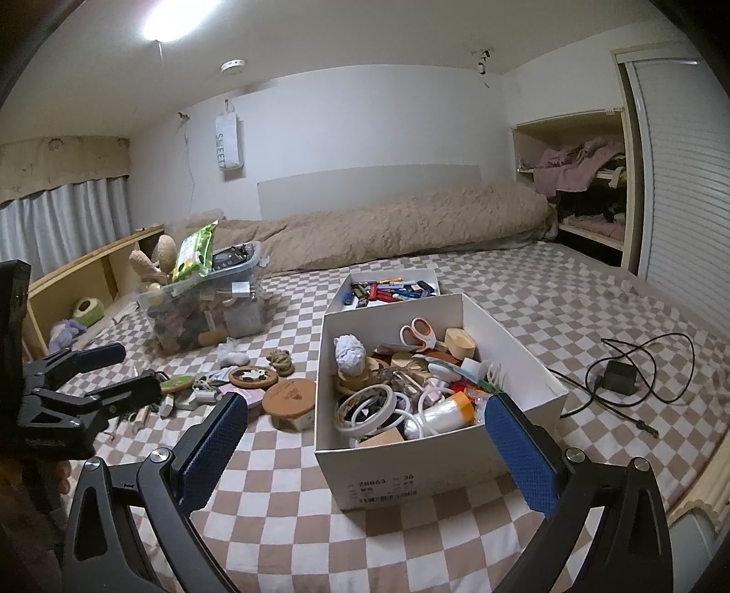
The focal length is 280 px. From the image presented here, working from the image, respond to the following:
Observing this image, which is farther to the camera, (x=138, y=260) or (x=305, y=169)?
(x=305, y=169)

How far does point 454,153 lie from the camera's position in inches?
48.98

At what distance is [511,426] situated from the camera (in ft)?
0.28

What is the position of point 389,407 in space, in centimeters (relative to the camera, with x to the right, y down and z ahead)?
(2.6, 11.0, 32.6)

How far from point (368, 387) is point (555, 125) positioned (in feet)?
4.76

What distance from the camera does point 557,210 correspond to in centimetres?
111.0

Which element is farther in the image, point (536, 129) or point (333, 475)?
point (536, 129)

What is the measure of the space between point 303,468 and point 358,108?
1450 mm

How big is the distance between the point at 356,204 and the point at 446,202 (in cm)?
44.4

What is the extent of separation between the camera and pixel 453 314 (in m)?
0.52

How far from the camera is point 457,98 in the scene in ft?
3.61

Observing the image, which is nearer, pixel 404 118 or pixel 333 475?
pixel 333 475

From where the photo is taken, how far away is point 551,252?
956 millimetres

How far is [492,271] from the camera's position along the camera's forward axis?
34.91 inches

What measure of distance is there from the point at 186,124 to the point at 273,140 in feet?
1.81

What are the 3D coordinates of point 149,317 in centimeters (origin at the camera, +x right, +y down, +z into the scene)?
(-59.6, 0.5, 60.1)

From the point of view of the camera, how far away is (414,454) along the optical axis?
230mm
